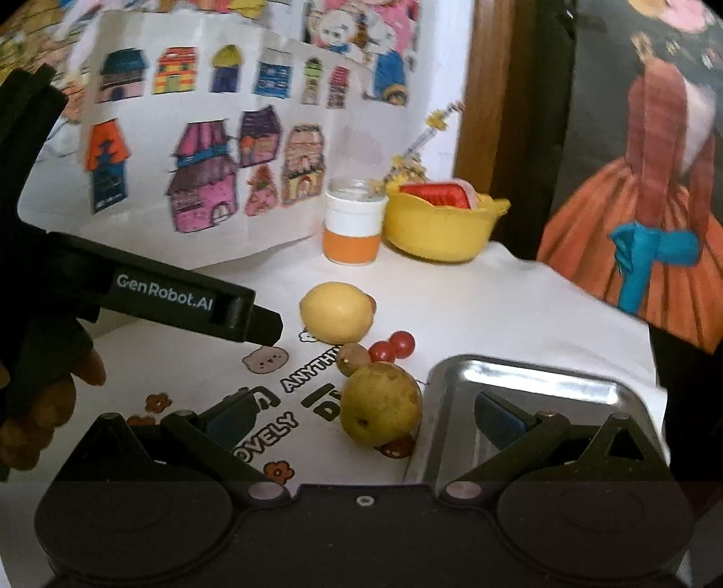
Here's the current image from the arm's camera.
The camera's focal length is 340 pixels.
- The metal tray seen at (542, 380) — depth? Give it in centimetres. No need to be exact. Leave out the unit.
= 27
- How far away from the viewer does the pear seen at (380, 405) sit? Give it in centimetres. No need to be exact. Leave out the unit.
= 19
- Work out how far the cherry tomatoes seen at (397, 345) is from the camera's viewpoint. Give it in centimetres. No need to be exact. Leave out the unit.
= 29
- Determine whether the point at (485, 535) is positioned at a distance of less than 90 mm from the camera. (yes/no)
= Yes.
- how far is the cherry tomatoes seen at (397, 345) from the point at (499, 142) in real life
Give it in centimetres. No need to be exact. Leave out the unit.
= 47
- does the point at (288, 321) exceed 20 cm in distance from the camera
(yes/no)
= Yes.
